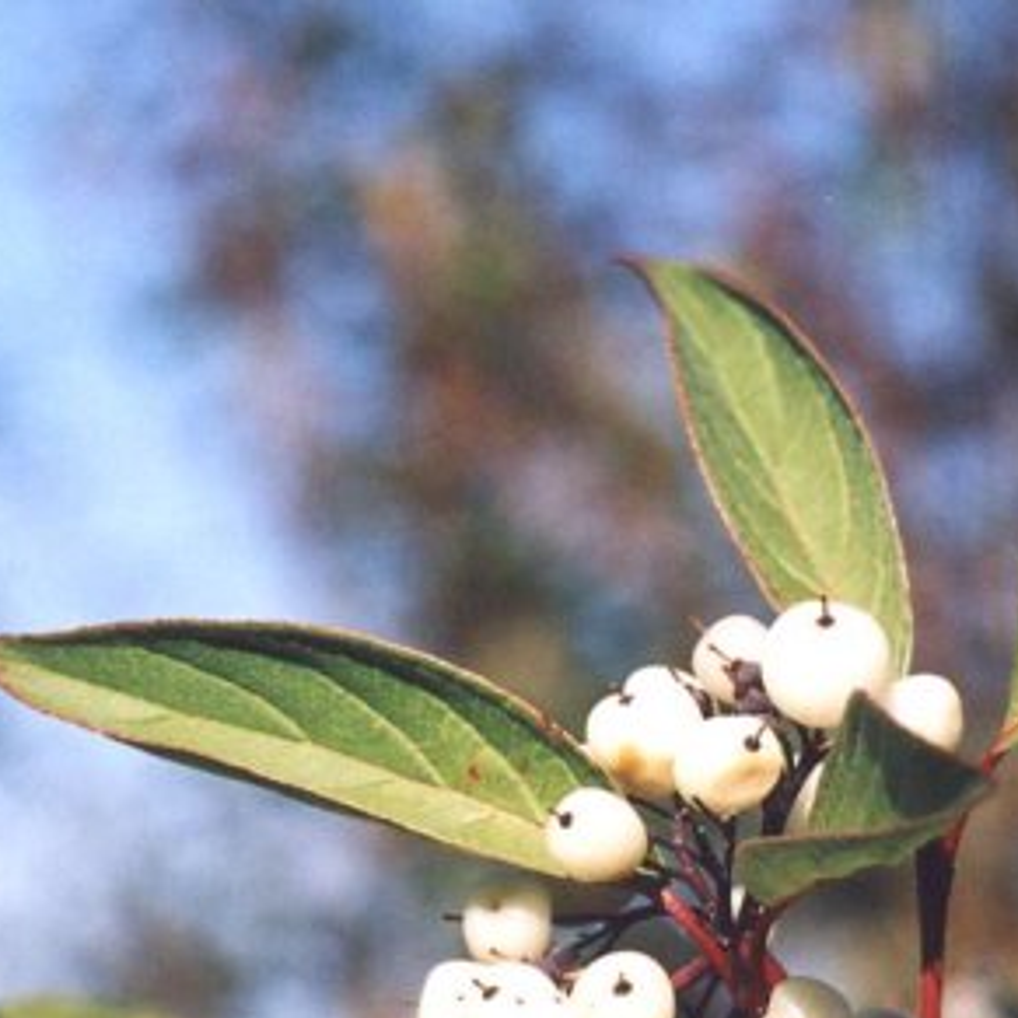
Prompt: What distance is there between the small round fruit seen at x=823, y=659 and the white berry cluster seen at x=736, y=729? Use metres. Leave out the unit.
Response: 0.007

